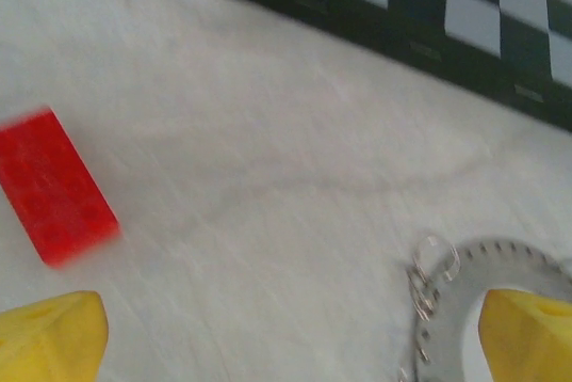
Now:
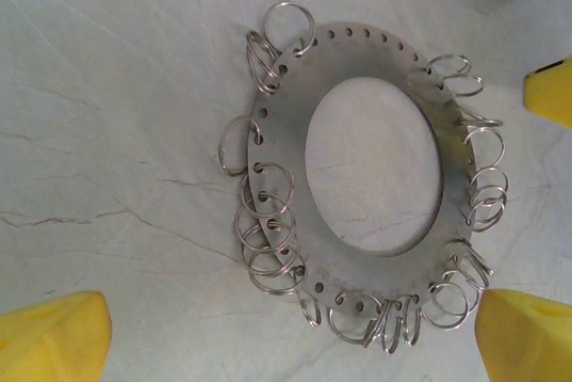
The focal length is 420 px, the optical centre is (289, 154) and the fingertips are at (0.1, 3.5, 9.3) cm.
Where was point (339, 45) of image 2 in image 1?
[477, 263]
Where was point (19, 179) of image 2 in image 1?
out of view
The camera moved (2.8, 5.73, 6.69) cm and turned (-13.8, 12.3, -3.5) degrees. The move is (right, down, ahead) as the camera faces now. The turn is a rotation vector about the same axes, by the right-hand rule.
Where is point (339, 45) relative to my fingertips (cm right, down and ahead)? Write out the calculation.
Match in image 1: (477, 263)
Lens distortion: small
With the camera's turn undone = (477, 263) rotated by (13.8, -12.3, 3.5) degrees = (369, 163)
Disparity in y = 163 − 45 = 118 px
Pixels from centre = 163 − 154 = 9 px
Depth = (focal length × move down − pixels from centre × move ahead) ÷ disparity = (420 × 5.73 − 9 × 6.69) ÷ 118 = (2406.6 − 60.21) ÷ 118 = 2346.39 ÷ 118 = 19.9 cm
Right of the camera = (x − centre x) × depth ÷ focal length = (339 − 289) × 19.9 ÷ 420 = 2.4 cm
Down from the camera = (y − centre y) × depth ÷ focal length = (45 − 154) × 19.9 ÷ 420 = -5.2 cm
Offset = (right, down, depth) − fingertips = (2.4, -5.2, 19.9) − (0.1, 3.5, 9.3) = (2.3, -8.7, 10.6) cm
Is that point where the fingertips would close? no
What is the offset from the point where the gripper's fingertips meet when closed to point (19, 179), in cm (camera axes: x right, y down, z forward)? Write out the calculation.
Match in image 1: out of view, so can't triangulate
Estimated depth ≈ 13.0 cm
Right of the camera = (x − centre x) × depth ÷ focal length = (19 − 289) × 13.0 ÷ 420 = -8.4 cm
Down from the camera = (y − centre y) × depth ÷ focal length = (179 − 154) × 13.0 ÷ 420 = 0.8 cm
Offset = (right, down, depth) − fingertips = (-8.4, 0.8, 13.0) − (0.1, 3.5, 9.3) = (-8.5, -2.7, 3.7) cm
Is that point where the fingertips would close? no
